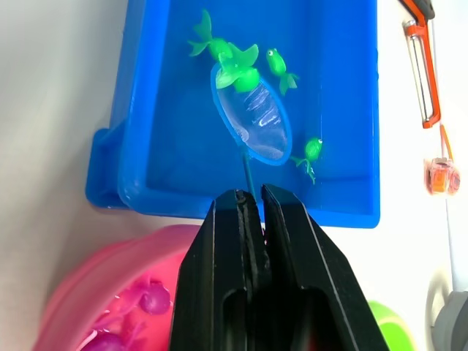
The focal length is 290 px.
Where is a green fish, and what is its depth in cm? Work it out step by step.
Position in the image: (276, 63)
Endpoints: (273, 49), (291, 88)
Size in the image = sqrt((291 - 273)^2 + (88 - 49)^2) = 43 px
Real size ≈ 3.7 cm
Depth = focal length * real size / size in the image = 290 * 3.7 / 43 = 25.0 cm
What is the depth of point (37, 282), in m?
0.155
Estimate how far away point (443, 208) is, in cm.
56.5
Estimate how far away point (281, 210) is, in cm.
7.3
